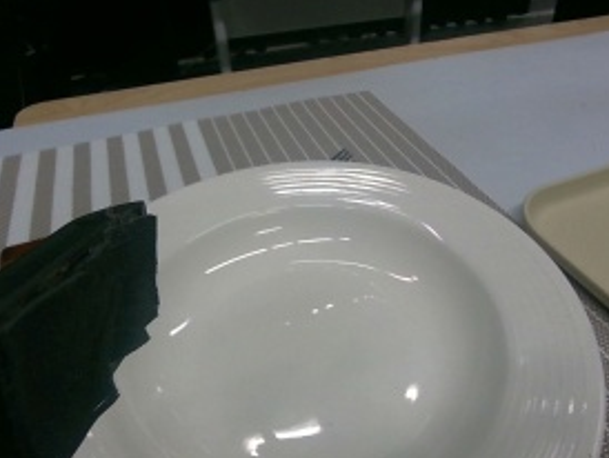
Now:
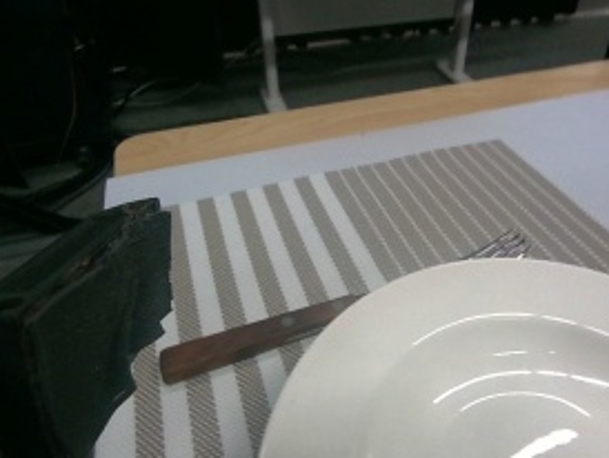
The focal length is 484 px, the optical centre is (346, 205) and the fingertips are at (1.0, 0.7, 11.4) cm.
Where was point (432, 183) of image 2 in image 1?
[293, 124]
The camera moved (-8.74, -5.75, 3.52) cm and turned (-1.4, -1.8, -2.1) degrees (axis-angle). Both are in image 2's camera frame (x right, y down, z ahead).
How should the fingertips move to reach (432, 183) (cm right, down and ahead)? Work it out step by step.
Match in image 1: (293, 124)
Lens distortion: small
Without the rotation = (293, 124) rotated by (1.4, 1.8, 2.1) degrees = (311, 110)
Parallax in x = 311 - 432 = -121 px
Pixels from centre = 311 - 346 = -35 px
Depth = (focal length × move right - pixels from centre × move ahead) / parallax = (484 × (-8.74) - (-35) × 3.52) / (-121) = (-4230.16 - (-123.2)) / (-121) = -4106.96 / (-121) = 33.9 cm
Right of the camera = (x - centre x) × depth / focal length = (432 - 346) × 33.9 / 484 = 6.0 cm
Down from the camera = (y - centre y) × depth / focal length = (183 - 205) × 33.9 / 484 = -1.5 cm
Offset = (right, down, depth) - fingertips = (6.0, -1.5, 33.9) - (1.0, 0.7, 11.4) = (5.0, -2.2, 22.5) cm
Is that point where the fingertips would close? no
